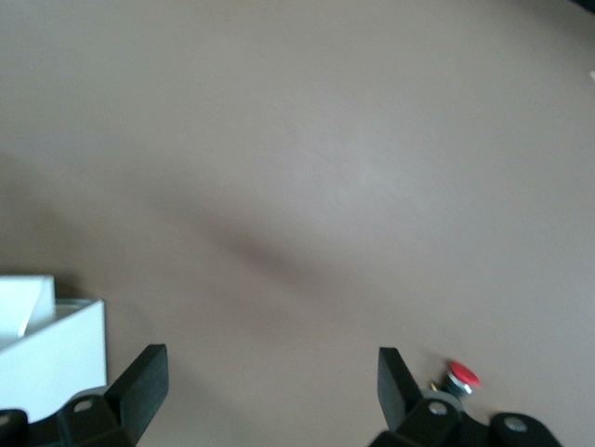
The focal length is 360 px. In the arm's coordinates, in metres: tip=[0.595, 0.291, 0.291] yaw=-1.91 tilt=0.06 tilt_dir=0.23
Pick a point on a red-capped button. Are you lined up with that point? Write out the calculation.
Red-capped button: at (462, 377)
Where the gripper would land: (297, 257)
Error right in the picture ≈ 0.201 m
Error up in the picture ≈ -0.149 m
Picture right, in the arm's axes = (cos(yaw), sin(yaw)) = (cos(-1.91), sin(-1.91)) = (-0.333, -0.943)
Picture up, in the arm's axes = (-sin(yaw), cos(yaw)) = (0.943, -0.333)
Move = error right × picture right + error up × picture up = 0.201 × (-0.333, -0.943) + (-0.149) × (0.943, -0.333) = (-0.207, -0.140) m
New position = tip + move = (0.595, 0.291) + (-0.207, -0.140) = (0.388, 0.151) m
Length of the move = √((-0.207)² + (-0.140)²) = 0.250 m
Lined up (within 0.02 m)? 0.250 ≥ 0.02, so no
